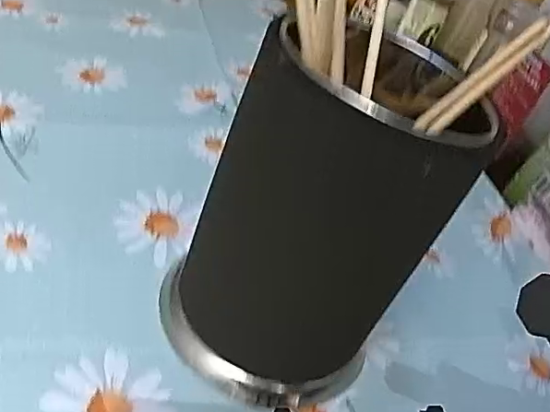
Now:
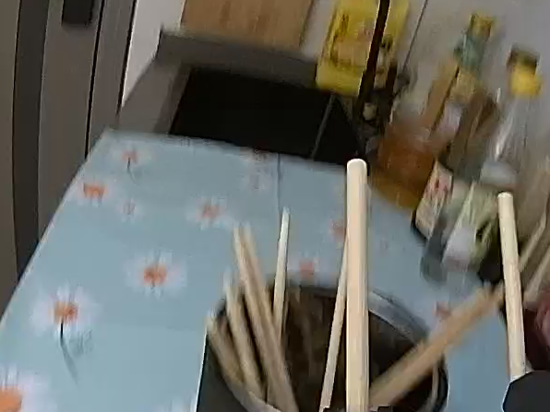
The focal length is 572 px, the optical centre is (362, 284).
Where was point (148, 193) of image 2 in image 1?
[69, 6]
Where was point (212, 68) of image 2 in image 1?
out of view
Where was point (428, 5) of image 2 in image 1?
out of view
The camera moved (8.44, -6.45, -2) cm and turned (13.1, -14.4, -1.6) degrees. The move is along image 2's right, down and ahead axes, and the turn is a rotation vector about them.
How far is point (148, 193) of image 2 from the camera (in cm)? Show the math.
Same point in image 1: (69, 6)
Lens distortion: too large to triangulate
Depth ~ 61.2 cm
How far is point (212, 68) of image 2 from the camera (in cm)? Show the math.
Same point in image 1: out of view, so can't triangulate
Depth ~ 105.3 cm
